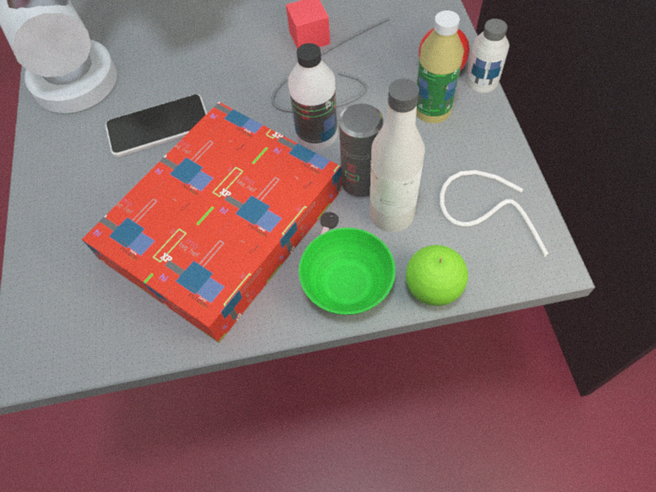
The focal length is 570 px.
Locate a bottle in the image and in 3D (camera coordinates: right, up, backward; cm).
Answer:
(397, 161), at (7.6, 9.3, -62.5)

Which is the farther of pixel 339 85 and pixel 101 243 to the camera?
pixel 339 85

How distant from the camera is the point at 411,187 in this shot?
671 millimetres

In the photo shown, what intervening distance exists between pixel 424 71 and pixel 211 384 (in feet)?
3.048

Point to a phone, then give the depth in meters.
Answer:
[154,125], 0.852 meters

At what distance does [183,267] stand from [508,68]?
1.019 meters

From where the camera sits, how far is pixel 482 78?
2.750ft

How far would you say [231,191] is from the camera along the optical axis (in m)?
0.730

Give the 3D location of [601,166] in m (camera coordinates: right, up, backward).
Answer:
(0.503, 0.147, -1.048)

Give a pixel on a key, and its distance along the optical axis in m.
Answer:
[329, 221], 0.762 m

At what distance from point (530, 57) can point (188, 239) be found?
913 millimetres

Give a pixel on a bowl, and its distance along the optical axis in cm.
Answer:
(347, 271), 72.5 cm

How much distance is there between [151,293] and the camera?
71.1cm

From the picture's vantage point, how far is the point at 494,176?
782 millimetres

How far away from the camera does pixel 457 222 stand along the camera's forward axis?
74.9 centimetres

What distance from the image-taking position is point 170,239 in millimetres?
700

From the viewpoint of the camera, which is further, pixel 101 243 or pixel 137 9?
pixel 137 9

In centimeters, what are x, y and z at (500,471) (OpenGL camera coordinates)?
(37.9, -49.5, -125.1)

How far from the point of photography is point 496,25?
78.6 centimetres

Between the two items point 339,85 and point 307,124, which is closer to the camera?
point 307,124

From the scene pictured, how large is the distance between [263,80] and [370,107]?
0.912ft
